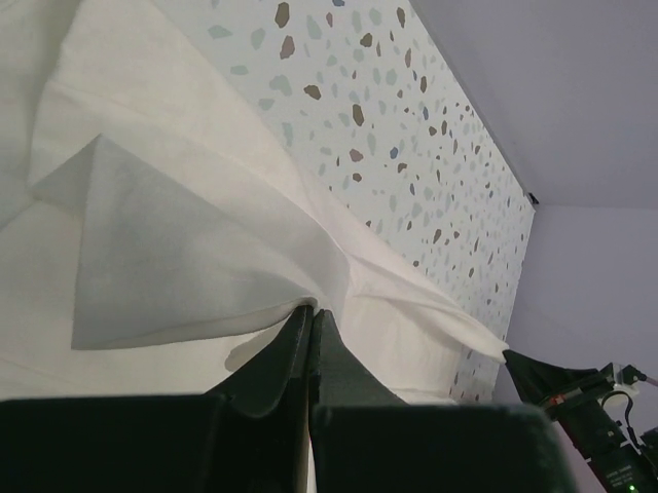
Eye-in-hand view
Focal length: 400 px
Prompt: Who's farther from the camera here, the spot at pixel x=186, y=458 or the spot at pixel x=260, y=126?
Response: The spot at pixel x=260, y=126

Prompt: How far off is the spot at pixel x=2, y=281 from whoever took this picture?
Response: 19.4 cm

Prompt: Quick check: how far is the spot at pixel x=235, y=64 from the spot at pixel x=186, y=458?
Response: 29.2 cm

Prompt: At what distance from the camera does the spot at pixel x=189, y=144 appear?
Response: 25.9 cm

